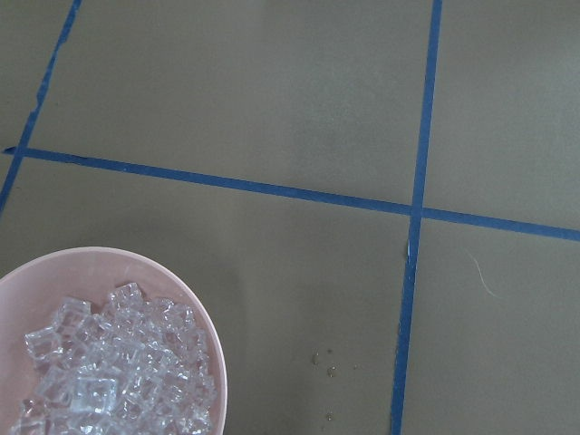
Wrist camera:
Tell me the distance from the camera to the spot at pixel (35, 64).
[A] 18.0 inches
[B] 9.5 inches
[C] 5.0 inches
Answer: [A]
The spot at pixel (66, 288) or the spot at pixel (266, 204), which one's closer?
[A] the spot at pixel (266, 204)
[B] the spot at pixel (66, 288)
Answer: [B]
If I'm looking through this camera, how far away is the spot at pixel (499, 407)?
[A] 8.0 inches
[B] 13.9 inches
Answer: [B]
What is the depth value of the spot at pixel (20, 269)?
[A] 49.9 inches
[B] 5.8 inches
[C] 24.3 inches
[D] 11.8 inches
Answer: [D]
